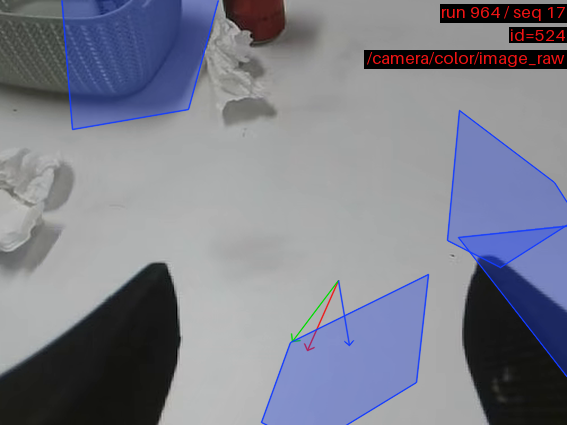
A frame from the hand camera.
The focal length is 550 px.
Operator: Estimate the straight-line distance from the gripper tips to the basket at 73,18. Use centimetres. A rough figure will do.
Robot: 38cm.
